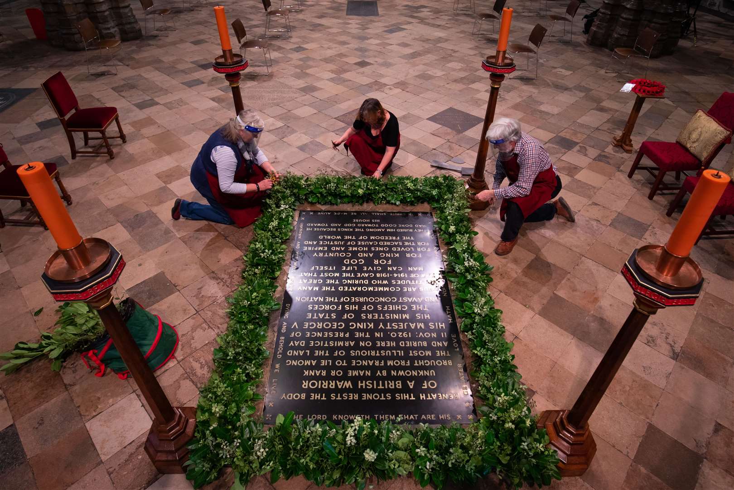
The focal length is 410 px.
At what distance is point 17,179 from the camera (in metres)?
4.79

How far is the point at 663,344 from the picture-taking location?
3830mm

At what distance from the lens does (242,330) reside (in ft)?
11.7

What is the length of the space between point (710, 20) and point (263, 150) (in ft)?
54.6

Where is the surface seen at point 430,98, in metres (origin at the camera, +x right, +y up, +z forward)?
(1.27, 2.92, 8.12)

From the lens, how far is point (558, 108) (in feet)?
25.9

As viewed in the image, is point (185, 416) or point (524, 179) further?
point (524, 179)

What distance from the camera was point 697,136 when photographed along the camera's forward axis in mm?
5273

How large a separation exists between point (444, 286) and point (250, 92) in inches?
248

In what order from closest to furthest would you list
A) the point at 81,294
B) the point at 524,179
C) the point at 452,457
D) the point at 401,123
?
the point at 81,294 < the point at 452,457 < the point at 524,179 < the point at 401,123

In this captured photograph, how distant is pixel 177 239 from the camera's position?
191 inches

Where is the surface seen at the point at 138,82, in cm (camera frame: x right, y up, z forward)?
(-485, 345, 865)

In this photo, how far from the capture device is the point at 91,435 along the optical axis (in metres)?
3.12

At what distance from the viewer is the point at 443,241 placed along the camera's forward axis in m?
4.62

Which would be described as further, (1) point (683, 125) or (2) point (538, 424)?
(1) point (683, 125)

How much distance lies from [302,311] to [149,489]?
1730mm

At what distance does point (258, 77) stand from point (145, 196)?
460 cm

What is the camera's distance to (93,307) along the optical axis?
2109mm

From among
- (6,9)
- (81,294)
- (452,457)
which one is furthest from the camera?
(6,9)

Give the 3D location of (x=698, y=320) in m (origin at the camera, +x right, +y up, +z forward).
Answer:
(3.30, -0.75, 4.04)

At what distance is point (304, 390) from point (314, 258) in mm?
1528

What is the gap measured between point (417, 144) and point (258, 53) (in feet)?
19.7

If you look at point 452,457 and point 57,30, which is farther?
point 57,30
